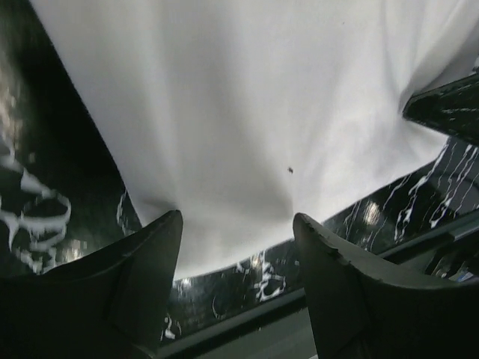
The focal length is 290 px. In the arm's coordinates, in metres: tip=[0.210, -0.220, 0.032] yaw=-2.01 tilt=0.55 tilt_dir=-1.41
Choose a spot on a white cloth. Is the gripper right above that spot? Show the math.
White cloth: at (212, 96)
Where the gripper would land: (222, 200)
Error right in the picture ≈ -0.004 m
Error up in the picture ≈ 0.058 m
Picture right, in the arm's axes = (cos(yaw), sin(yaw)) = (cos(-2.01), sin(-2.01)) = (-0.425, -0.905)
Picture up, in the arm's axes = (-sin(yaw), cos(yaw)) = (0.905, -0.425)
Move = error right * picture right + error up * picture up = -0.004 * (-0.425, -0.905) + 0.058 * (0.905, -0.425) = (0.054, -0.021) m
New position = tip + move = (0.210, -0.220) + (0.054, -0.021) = (0.264, -0.241) m
Distance to move = sqrt(0.054^2 + (-0.021)^2) = 0.058 m
Lined up (within 0.02 m)? 0.058 >= 0.02, so no
